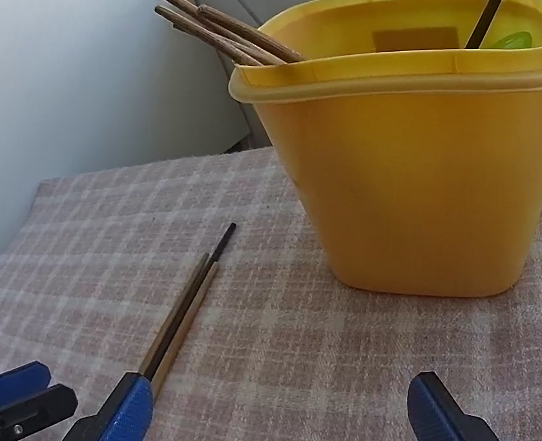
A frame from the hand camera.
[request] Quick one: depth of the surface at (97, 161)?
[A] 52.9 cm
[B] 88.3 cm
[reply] [A]
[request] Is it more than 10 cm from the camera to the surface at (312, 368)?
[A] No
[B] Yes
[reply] [B]
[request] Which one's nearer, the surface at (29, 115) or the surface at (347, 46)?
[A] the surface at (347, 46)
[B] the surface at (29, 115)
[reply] [A]
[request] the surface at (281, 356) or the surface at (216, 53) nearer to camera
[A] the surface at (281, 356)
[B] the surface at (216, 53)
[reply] [A]
